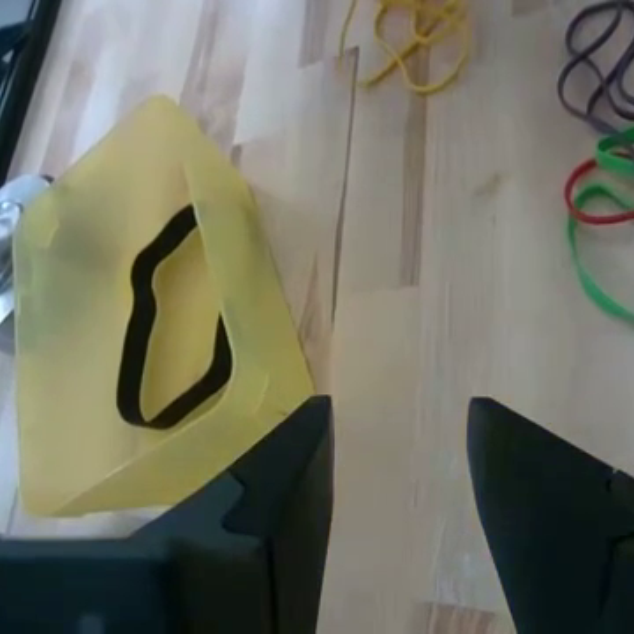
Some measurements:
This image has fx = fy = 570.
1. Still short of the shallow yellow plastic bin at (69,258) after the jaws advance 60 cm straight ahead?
no
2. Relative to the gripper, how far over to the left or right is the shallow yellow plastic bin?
I'd say 18.1 cm left.
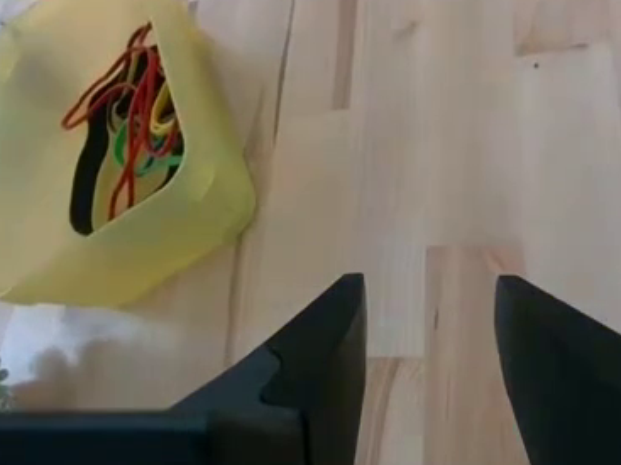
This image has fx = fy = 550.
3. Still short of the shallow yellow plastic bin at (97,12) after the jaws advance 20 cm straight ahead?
yes
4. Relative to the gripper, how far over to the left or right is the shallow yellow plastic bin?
I'd say 19.0 cm left.
